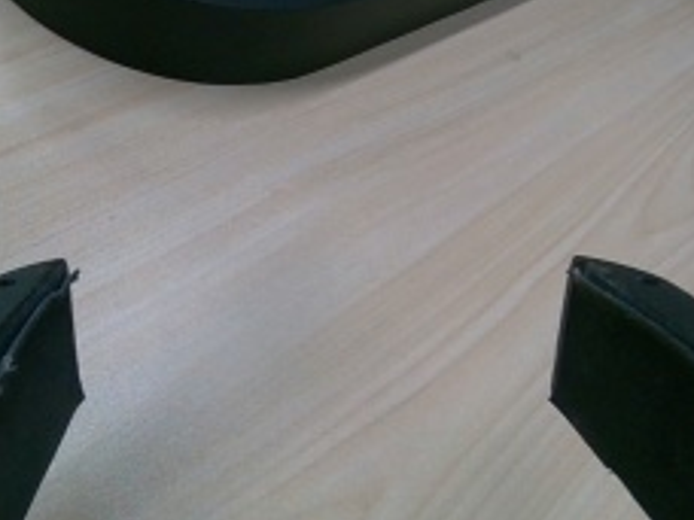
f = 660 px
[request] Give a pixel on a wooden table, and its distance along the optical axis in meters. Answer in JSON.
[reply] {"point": [339, 256], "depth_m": 0.184}
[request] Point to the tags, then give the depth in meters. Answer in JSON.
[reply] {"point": null, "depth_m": null}
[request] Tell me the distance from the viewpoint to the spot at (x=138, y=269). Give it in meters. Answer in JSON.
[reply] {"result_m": 0.158}
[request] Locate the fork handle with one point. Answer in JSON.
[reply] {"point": null}
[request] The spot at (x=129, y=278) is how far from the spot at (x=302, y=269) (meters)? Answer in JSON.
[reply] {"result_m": 0.046}
